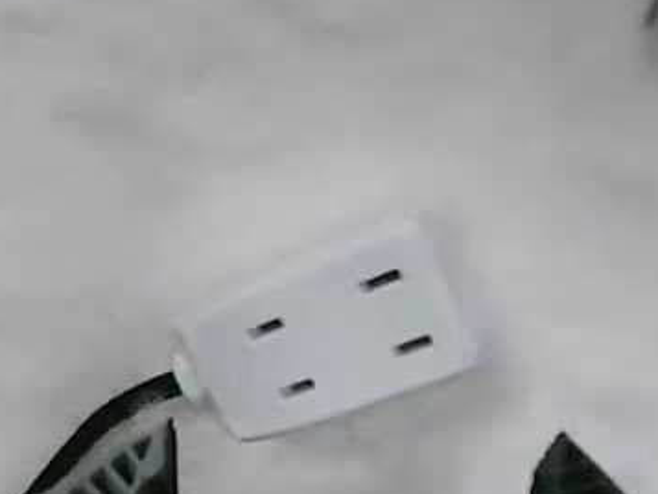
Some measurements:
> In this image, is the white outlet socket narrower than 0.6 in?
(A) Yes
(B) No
B
